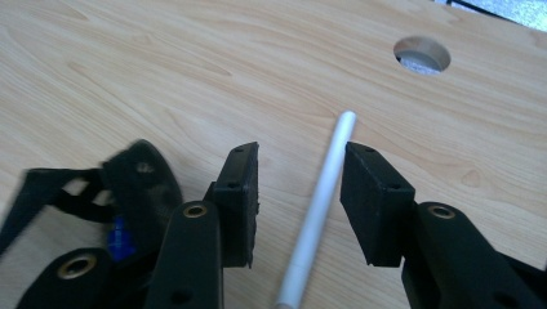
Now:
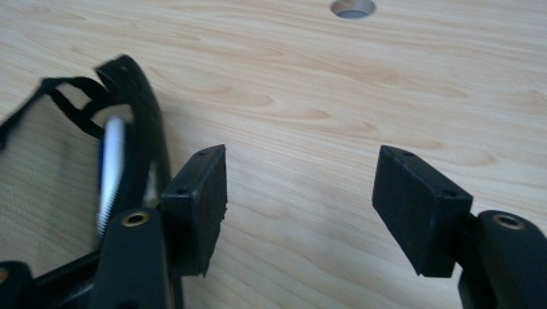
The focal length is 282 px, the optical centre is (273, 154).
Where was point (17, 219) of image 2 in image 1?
out of view
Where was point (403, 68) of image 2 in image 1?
[486, 163]
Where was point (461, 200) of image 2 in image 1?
on the gripper
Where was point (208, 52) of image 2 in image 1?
[241, 97]
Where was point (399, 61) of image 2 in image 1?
[480, 150]
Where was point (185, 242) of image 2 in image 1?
on the gripper
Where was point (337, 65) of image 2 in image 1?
[403, 144]
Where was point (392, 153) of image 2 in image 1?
on the gripper
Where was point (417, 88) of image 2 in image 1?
[504, 197]
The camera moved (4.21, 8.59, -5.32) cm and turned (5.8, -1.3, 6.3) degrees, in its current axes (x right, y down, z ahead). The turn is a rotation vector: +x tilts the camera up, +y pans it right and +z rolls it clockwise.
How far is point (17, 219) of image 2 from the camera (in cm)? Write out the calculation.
Match in image 1: out of view, so can't triangulate
Depth by eye ≈ 20.0 cm
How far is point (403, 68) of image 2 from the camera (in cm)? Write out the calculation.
Match in image 1: (486, 163)
Lens distortion: small
Corrected for the turn = (486, 163) rotated by (-5.8, 1.3, -6.3) degrees = (498, 168)
Disparity in y = 168 − 68 = 100 px
Pixels from centre = 168 − 154 = 14 px
Depth = (focal length × move down − pixels from centre × move ahead) / disparity = (282 × 8.59 − 14 × (-5.32)) / 100 = (2422.38 − (-74.48)) / 100 = 2496.86 / 100 = 25.0 cm
